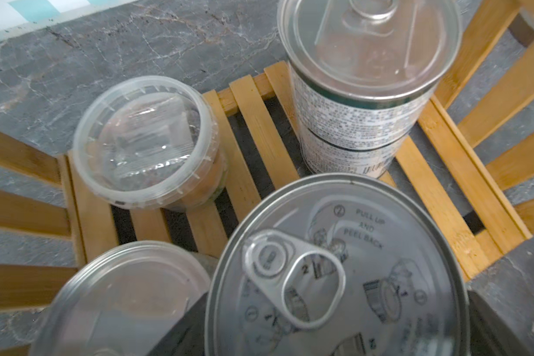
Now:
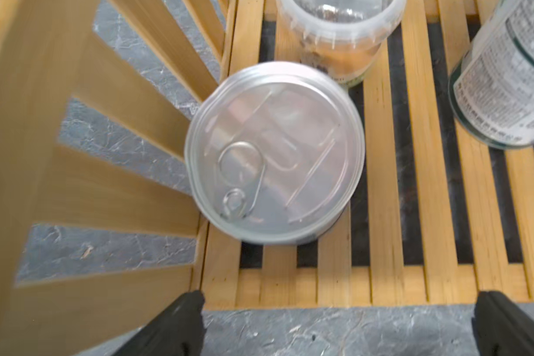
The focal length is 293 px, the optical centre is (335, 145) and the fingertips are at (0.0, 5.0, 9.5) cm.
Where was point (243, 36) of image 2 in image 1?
[87, 202]
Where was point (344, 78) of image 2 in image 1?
[205, 197]
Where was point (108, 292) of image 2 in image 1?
out of view
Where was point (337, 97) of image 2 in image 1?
[175, 255]
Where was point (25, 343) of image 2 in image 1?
out of view
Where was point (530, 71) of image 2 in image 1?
[332, 148]
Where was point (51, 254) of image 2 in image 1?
out of view
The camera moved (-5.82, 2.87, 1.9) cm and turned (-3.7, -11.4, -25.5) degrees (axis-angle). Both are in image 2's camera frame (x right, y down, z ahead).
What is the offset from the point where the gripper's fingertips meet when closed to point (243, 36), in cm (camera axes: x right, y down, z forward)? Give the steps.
Match in image 1: (87, 202)
Lens distortion: small
Corrected for the turn = (87, 202) rotated by (3.7, 11.4, 25.5) degrees = (176, 91)
Shift in x = 176 - 243 = -67 px
Pixels from centre = 176 - 335 = -159 px
Depth = (focal length × move right - pixels from centre × move ahead) / shift = (293 × (-5.82) - (-159) × 1.9) / (-67) = (-1705.26 - (-302.1)) / (-67) = -1403.16 / (-67) = 20.9 cm
Right of the camera ≈ -6.6 cm
Down from the camera ≈ -7.3 cm
Offset = (right, down, depth) - fingertips = (-6.6, -7.3, 20.9) - (0.0, 5.0, 9.5) = (-6.6, -12.3, 11.4) cm
Between the fingers? no
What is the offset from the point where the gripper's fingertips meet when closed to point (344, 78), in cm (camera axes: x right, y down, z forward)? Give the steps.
Match in image 1: (205, 197)
Lens distortion: small
Corrected for the turn = (205, 197) rotated by (3.7, 11.4, 25.5) degrees = (264, 131)
Shift in x = 264 - 344 = -80 px
Pixels from centre = 264 - 335 = -71 px
Depth = (focal length × move right - pixels from centre × move ahead) / shift = (293 × (-5.82) - (-71) × 1.9) / (-80) = (-1705.26 - (-134.9)) / (-80) = -1570.36 / (-80) = 19.6 cm
Right of the camera ≈ 0.6 cm
Down from the camera ≈ -4.2 cm
Offset = (right, down, depth) - fingertips = (0.6, -4.2, 19.6) - (0.0, 5.0, 9.5) = (0.6, -9.2, 10.1) cm
Between the fingers? no
